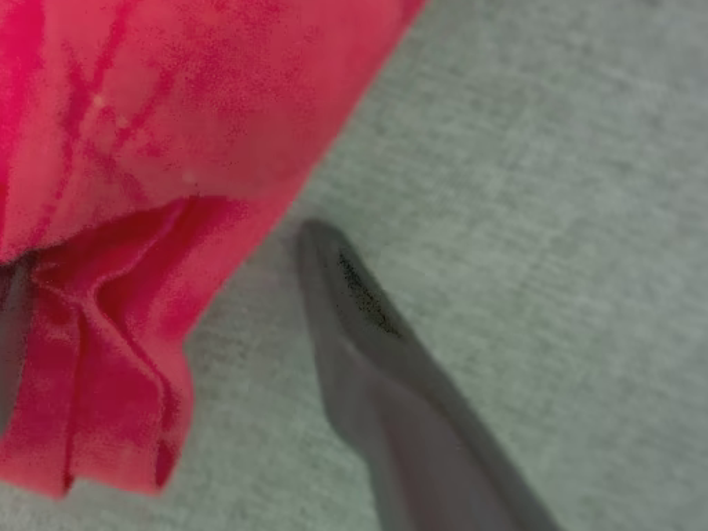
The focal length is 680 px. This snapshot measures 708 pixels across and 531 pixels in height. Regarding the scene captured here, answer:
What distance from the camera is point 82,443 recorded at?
10.1cm

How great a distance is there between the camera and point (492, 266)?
0.335 ft

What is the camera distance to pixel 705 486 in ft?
0.40

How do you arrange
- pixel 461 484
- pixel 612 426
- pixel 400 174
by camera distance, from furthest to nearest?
pixel 612 426 → pixel 400 174 → pixel 461 484

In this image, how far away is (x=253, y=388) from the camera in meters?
0.10

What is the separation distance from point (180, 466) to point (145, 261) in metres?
0.04

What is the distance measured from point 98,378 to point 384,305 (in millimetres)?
43

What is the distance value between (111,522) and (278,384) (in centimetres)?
3.8

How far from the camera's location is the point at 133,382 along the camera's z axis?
0.10m

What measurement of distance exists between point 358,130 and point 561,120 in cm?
2.6

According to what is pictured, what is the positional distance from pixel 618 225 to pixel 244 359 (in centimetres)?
5.4

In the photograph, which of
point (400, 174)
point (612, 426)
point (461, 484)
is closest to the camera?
point (461, 484)

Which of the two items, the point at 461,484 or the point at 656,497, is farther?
the point at 656,497

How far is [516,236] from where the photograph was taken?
0.331 feet

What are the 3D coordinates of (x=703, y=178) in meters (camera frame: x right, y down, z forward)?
(0.044, -0.012, 0.103)

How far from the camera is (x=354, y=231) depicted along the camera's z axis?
0.10m

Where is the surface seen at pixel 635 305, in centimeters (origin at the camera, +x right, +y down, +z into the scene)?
(3.8, 0.5, 10.8)

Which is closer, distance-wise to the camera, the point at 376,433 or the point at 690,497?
the point at 376,433

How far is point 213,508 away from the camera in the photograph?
0.365ft

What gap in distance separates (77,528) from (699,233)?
0.10m

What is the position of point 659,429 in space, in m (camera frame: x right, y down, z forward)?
(0.043, 0.024, 0.117)

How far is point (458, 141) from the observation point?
0.309 feet

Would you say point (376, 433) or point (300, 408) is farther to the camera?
point (300, 408)
